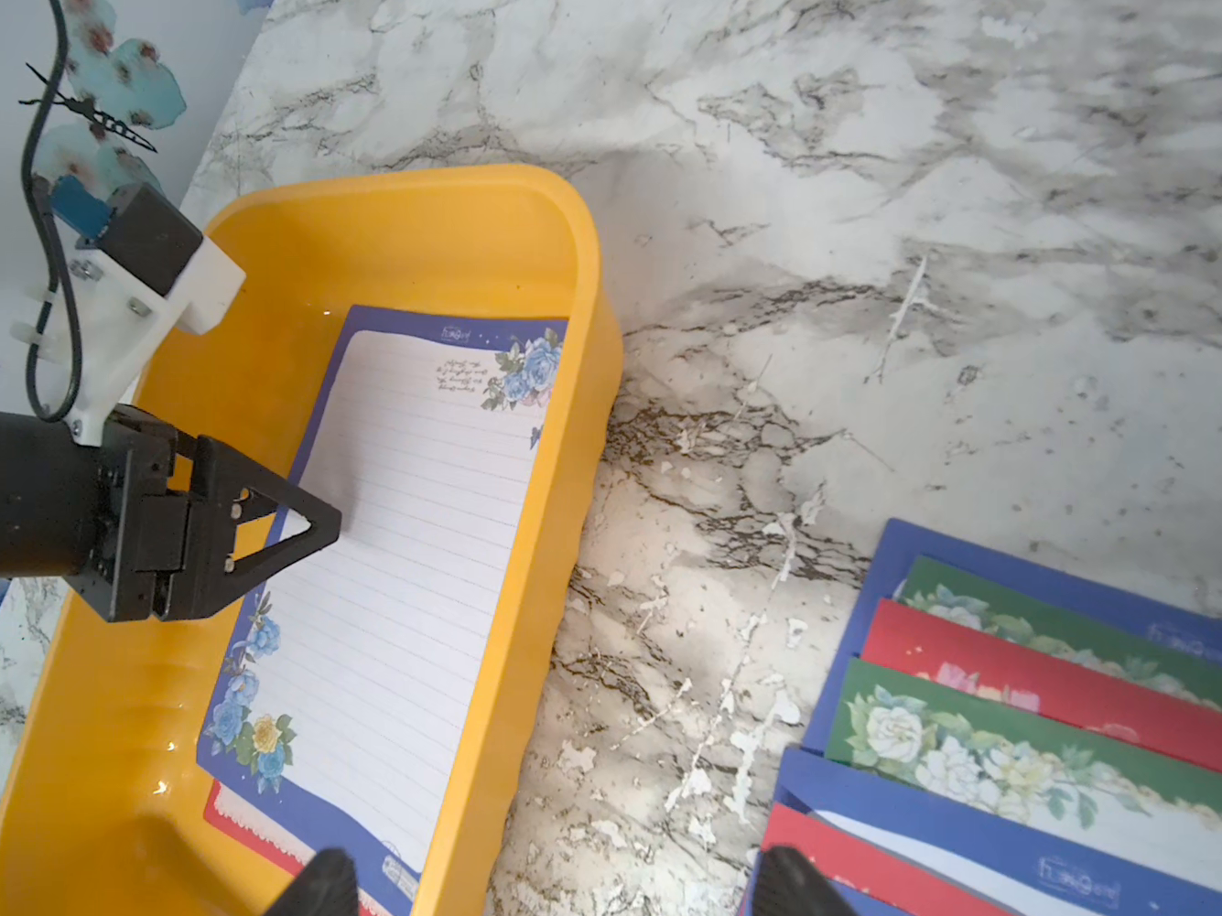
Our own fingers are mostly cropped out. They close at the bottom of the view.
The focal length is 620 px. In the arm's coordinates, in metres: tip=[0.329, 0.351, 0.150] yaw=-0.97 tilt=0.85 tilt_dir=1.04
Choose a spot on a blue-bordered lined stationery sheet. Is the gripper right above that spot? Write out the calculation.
Blue-bordered lined stationery sheet: at (341, 695)
Spot straight below the gripper: (719, 801)
Offset right in the image ~ -0.171 m
Offset up in the image ~ 0.037 m
Image right, in the arm's axes = (cos(yaw), sin(yaw)) = (cos(-0.97), sin(-0.97)) = (0.565, -0.825)
Image up, in the arm's axes = (-sin(yaw), cos(yaw)) = (0.825, 0.565)
Move = offset right * image right + offset up * image up = -0.171 * (0.565, -0.825) + 0.037 * (0.825, 0.565) = (-0.066, 0.162) m
Goal = tip + move = (0.329, 0.351) + (-0.066, 0.162) = (0.263, 0.513) m
Length of the move = sqrt((-0.066)**2 + 0.162**2) = 0.175 m
Lined up (within 0.02 m)? 0.175 >= 0.02, so no
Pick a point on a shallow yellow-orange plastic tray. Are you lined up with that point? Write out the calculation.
Shallow yellow-orange plastic tray: at (127, 894)
Spot straight below the gripper: (719, 801)
Offset right in the image ~ -0.287 m
Offset up in the image ~ -0.052 m
Image right, in the arm's axes = (cos(yaw), sin(yaw)) = (cos(-0.97), sin(-0.97)) = (0.565, -0.825)
Image up, in the arm's axes = (-sin(yaw), cos(yaw)) = (0.825, 0.565)
Move = offset right * image right + offset up * image up = -0.287 * (0.565, -0.825) + (-0.052) * (0.825, 0.565) = (-0.205, 0.207) m
Goal = tip + move = (0.329, 0.351) + (-0.205, 0.207) = (0.124, 0.558) m
Length of the move = sqrt((-0.205)**2 + 0.207**2) = 0.291 m
Lined up (within 0.02 m)? 0.291 >= 0.02, so no
